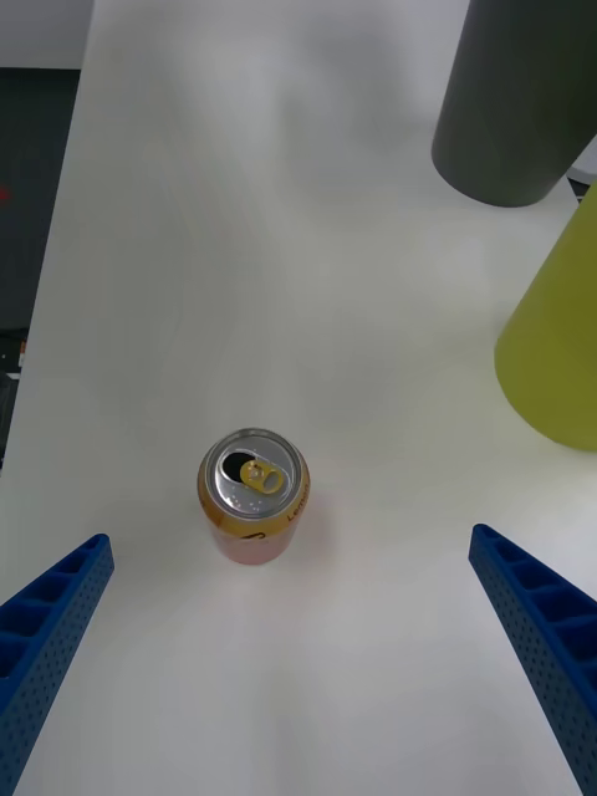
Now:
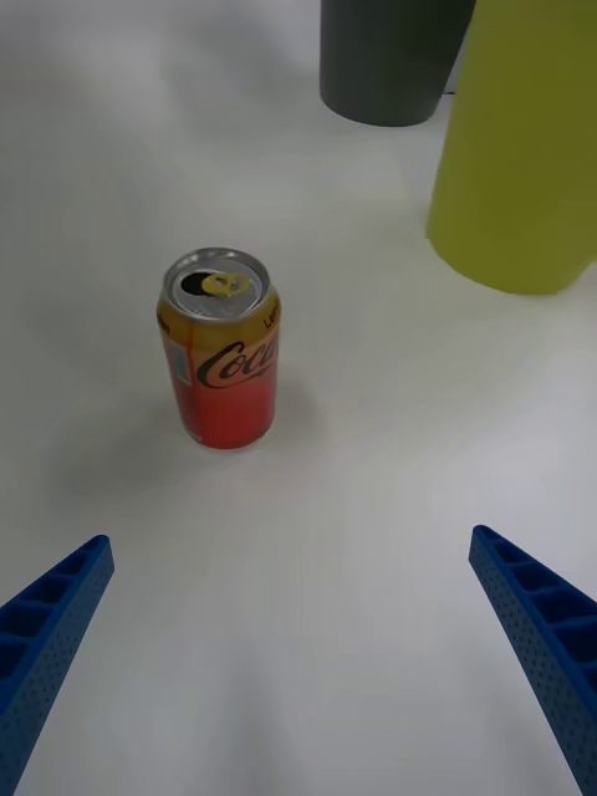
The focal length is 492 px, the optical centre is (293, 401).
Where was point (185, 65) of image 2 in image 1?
[304, 94]
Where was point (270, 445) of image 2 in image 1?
[283, 567]
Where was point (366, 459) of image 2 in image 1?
[366, 601]
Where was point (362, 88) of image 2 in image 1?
[476, 165]
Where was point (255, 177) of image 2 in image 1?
[342, 251]
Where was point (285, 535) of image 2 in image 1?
[275, 661]
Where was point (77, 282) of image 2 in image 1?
[150, 351]
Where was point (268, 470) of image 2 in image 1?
[275, 592]
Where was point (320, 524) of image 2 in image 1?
[308, 657]
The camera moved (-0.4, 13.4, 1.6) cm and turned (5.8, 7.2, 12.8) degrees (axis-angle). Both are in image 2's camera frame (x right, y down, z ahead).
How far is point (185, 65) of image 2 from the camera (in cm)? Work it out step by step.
Same point in image 1: (304, 94)
Lens distortion: too large to triangulate
Estimated depth ≈ 67.1 cm
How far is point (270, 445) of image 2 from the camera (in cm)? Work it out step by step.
Same point in image 1: (283, 567)
Lens distortion: small
With the camera's turn undone = (283, 567) rotated by (-5.8, -7.2, -12.8) degrees = (264, 630)
Shift in y = 630 - 445 = 185 px
Pixels from centre = 630 - 401 = 229 px
Depth = (focal length · move down - pixels from centre · move ahead) / shift = (492 · 13.4 - 229 · 1.6) / 185 = (6592.8 - 366.4) / 185 = 6226.4 / 185 = 33.7 cm
